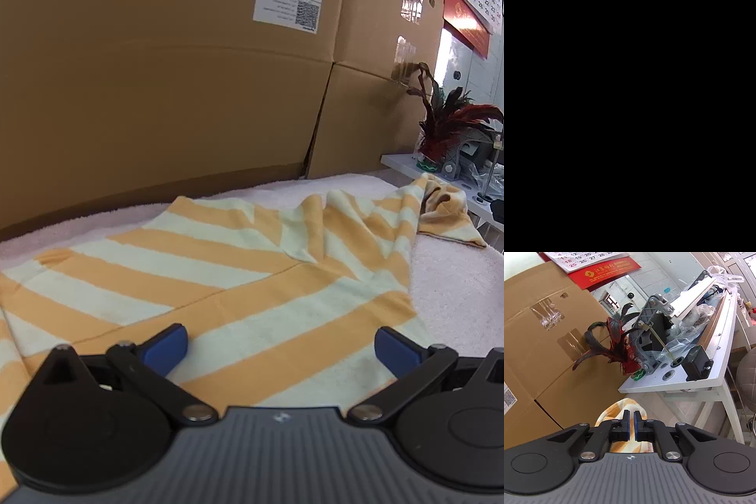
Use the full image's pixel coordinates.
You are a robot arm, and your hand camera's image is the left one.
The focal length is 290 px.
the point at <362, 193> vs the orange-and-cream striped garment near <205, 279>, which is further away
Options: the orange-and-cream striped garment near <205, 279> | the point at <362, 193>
the point at <362, 193>
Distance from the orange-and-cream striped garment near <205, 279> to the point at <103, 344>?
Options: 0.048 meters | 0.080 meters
0.080 meters
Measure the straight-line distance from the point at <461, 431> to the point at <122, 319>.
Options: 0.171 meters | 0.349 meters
0.171 meters
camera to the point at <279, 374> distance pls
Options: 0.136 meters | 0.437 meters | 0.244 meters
0.136 meters
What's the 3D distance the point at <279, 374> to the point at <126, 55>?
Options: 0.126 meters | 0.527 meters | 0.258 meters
0.258 meters
